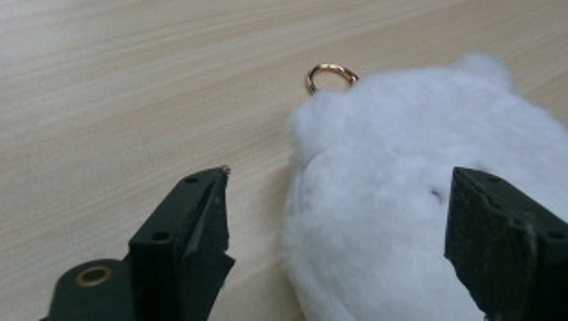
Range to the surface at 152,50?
Approximately 189 mm
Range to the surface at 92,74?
Approximately 174 mm
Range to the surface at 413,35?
Approximately 243 mm
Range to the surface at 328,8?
Approximately 240 mm
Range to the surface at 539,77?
Approximately 247 mm
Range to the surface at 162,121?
Approximately 167 mm
